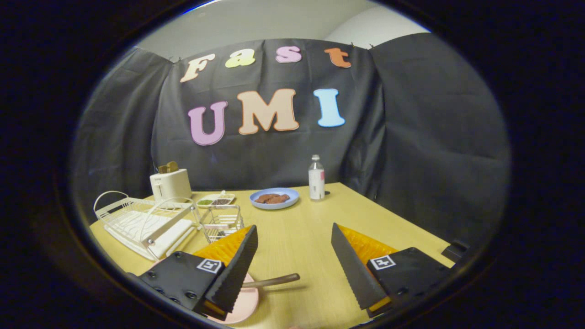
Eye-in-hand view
### Find the depth of pixel 333,163.
about 835 mm

### Between pixel 294,100 and pixel 385,236, which is further from where the shot was taken?
pixel 294,100

### At what distance from the camera does pixel 382,236 appear?
about 276 mm

